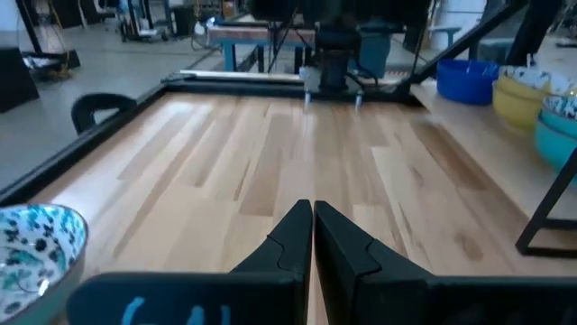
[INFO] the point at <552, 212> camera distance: 10 inches.
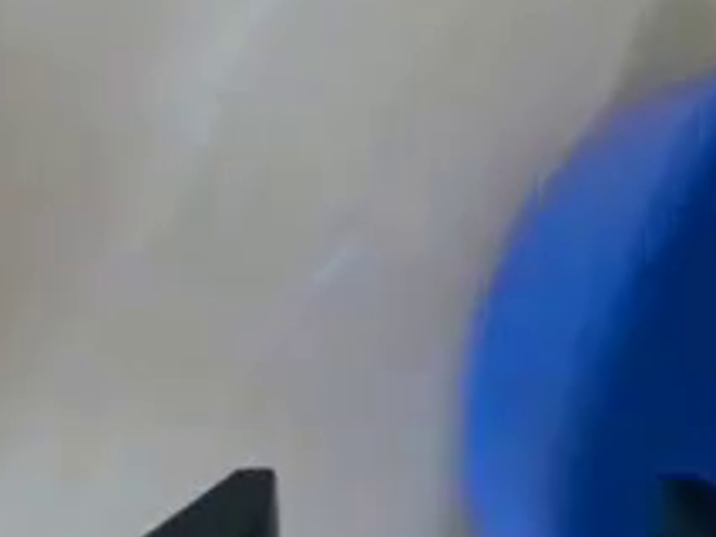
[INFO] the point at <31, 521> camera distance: 5 inches.
